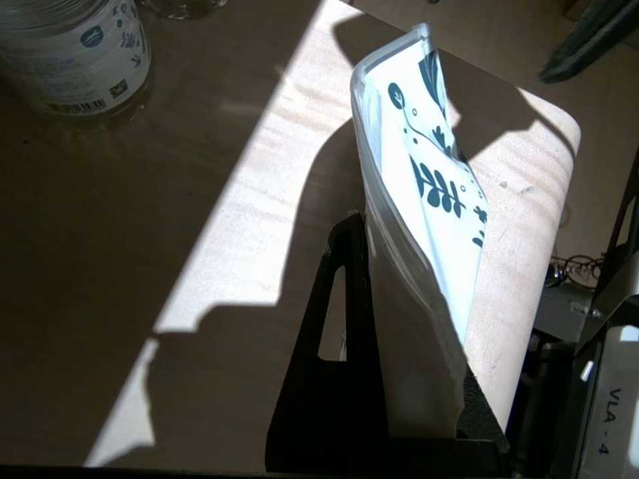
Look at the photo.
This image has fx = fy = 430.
Determine the distance from the point at <175, 115> to the point at <273, 124>. [cm] Answer in JSON.
Answer:
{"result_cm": 5.5}
So how far is the point at <571, 391> from the point at <100, 227>, in cm? Answer in JSON.
Answer:
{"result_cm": 46.5}
I want to know how far the point at <100, 227> is from the camera. [cm] Answer in JSON.
Answer:
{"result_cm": 22.2}
camera to the point at <571, 391> distance pls
[cm] Answer in JSON.
Answer:
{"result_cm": 43.8}
The point at <174, 132> — depth, in cm? Answer in JSON.
Answer:
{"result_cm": 24.0}
What's the camera depth reading for the point at <175, 115>, in cm? Answer in JSON.
Answer:
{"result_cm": 24.3}
Which is more close to camera, the point at <62, 457> or the point at <273, 124>? Answer in JSON.
Answer:
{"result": "point at <62, 457>"}
